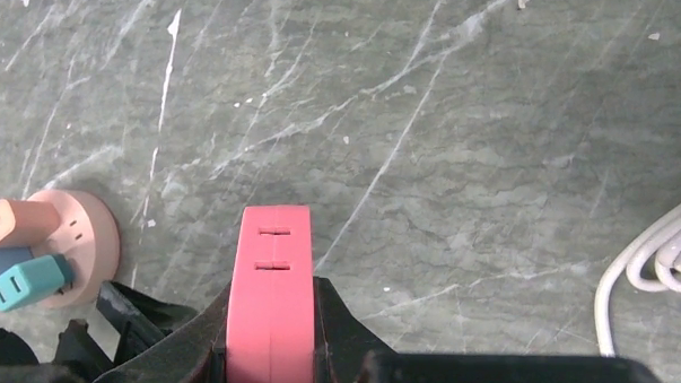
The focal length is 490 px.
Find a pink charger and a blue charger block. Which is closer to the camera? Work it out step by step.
Pink charger: pixel (269, 339), depth: about 8.9 cm
Blue charger block: pixel (29, 283), depth: about 35.5 cm
Comparison: 8.9 < 35.5
Answer: pink charger
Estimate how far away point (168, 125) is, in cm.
40.3
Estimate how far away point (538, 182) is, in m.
0.303
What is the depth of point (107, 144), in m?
0.427
